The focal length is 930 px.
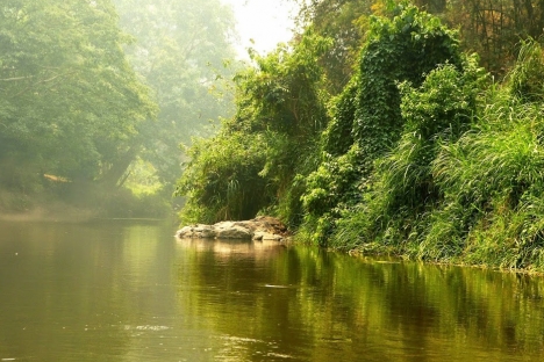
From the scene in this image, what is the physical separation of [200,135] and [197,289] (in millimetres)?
60727

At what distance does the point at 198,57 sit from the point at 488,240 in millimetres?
66654

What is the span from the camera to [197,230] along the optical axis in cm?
2292

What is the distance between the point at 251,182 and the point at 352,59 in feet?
16.2

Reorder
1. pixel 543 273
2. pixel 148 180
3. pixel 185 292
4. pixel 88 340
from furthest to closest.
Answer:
pixel 148 180
pixel 543 273
pixel 185 292
pixel 88 340

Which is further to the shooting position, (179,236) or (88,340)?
(179,236)

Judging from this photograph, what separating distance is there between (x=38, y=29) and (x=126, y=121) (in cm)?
788

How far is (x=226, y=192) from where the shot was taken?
25.6 m

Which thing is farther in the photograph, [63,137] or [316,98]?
[63,137]

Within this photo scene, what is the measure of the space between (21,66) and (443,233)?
111 ft

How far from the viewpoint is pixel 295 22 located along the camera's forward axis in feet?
100

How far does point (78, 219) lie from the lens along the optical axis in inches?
1548

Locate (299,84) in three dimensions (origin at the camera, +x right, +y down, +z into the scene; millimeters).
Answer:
(742, -2637, 25385)

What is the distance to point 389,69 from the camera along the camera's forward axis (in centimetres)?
2014

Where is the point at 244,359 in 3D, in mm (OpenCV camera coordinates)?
(-163, 1064, 5557)

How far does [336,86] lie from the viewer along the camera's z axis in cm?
2875

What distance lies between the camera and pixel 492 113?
16740mm

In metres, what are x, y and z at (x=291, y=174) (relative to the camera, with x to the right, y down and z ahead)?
(0.49, -0.16, 23.91)

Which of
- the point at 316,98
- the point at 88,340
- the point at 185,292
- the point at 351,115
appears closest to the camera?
the point at 88,340

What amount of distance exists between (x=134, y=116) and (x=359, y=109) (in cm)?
3301

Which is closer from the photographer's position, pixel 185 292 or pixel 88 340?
pixel 88 340

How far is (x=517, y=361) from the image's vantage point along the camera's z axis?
5701mm

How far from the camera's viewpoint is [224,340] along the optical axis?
6.24m
